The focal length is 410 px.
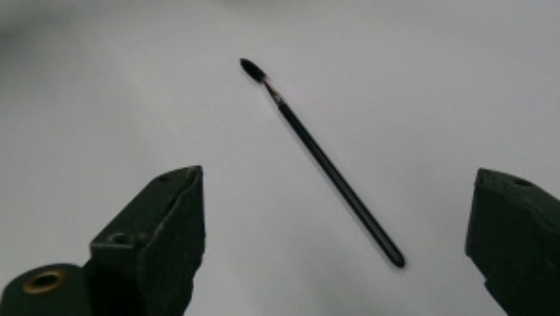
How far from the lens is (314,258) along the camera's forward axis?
182mm

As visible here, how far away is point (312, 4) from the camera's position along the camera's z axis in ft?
0.995

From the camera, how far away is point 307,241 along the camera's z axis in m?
0.188

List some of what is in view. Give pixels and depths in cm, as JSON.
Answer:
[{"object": "thin black brush", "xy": [324, 162], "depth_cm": 20.9}]

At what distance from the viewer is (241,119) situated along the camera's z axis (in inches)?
9.67

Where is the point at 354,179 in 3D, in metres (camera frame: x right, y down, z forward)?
(0.037, 0.011, 0.203)

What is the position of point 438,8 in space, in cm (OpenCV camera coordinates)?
(10.7, -10.0, 27.0)

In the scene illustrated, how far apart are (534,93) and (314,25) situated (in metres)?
0.147

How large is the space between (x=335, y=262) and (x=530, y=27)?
0.621ft

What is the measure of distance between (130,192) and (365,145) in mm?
131

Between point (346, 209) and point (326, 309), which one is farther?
point (346, 209)

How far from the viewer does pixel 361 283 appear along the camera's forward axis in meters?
0.170

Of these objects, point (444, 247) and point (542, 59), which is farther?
point (542, 59)

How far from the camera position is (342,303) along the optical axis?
16.7 cm

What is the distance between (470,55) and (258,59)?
13.4 centimetres

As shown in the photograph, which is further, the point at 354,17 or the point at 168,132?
the point at 354,17

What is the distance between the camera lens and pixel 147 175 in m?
0.234

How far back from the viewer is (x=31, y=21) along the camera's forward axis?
379mm
